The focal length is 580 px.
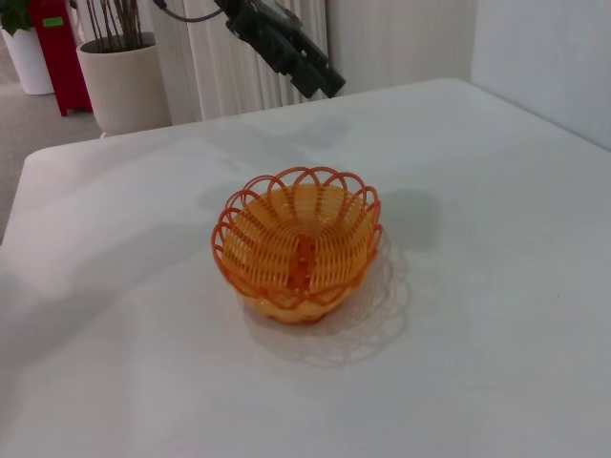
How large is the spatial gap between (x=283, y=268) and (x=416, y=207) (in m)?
0.152

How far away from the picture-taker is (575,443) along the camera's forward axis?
0.297m

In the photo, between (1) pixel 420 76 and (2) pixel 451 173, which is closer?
(2) pixel 451 173

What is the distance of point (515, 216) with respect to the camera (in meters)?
0.494

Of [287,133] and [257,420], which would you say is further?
[287,133]

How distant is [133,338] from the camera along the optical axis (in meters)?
0.395

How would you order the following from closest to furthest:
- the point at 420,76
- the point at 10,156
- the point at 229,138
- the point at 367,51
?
the point at 229,138
the point at 420,76
the point at 367,51
the point at 10,156

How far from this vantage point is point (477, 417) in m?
0.316

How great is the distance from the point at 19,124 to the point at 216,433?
8.744ft

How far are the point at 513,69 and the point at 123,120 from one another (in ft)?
5.247

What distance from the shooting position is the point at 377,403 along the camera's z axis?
329 mm

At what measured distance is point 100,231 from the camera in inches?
20.71

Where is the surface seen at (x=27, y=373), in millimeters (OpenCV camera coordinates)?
(-182, 92, 373)

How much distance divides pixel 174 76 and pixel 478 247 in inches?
56.47

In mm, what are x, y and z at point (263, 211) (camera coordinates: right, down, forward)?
(-39, -15, 471)

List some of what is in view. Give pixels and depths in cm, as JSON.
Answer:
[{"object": "potted plant", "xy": [119, 72], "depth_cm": 192.7}]

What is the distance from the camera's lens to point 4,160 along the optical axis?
224.1cm

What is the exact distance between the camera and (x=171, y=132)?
73.2 cm
